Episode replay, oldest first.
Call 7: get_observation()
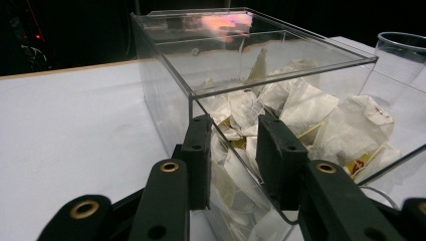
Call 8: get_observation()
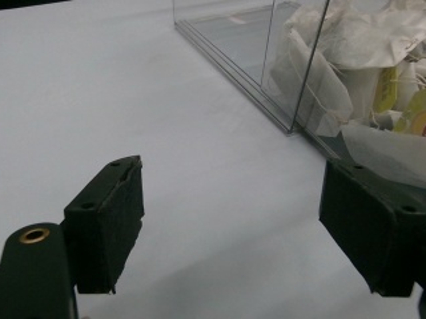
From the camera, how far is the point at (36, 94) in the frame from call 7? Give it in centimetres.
30 centimetres
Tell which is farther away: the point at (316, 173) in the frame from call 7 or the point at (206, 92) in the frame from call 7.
The point at (206, 92) in the frame from call 7
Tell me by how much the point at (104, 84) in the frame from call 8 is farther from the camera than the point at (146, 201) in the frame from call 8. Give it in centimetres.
7 centimetres
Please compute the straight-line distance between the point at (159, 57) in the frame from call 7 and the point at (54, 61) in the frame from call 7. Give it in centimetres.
188 centimetres
